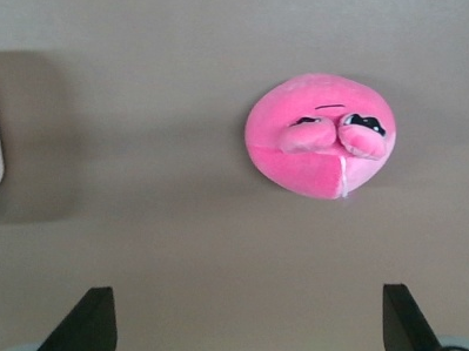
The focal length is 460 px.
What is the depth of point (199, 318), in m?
0.708
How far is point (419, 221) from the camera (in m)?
0.667
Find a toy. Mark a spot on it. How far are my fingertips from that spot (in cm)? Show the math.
Where the fingertips would meet: at (250, 294), depth ~ 16.4 cm
Toy: at (320, 133), depth ~ 45.7 cm
Forward = object depth - fingertip depth = 45.7 - 16.4 = 29.3 cm
Right of the fingertips ~ 5.1 cm
Down from the fingertips ~ -5.5 cm
Distance = sqrt(forward**2 + right**2 + down**2) = sqrt(29.3**2 + 5.1**2 + (-5.5)**2) = 30.2 cm
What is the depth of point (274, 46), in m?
0.628
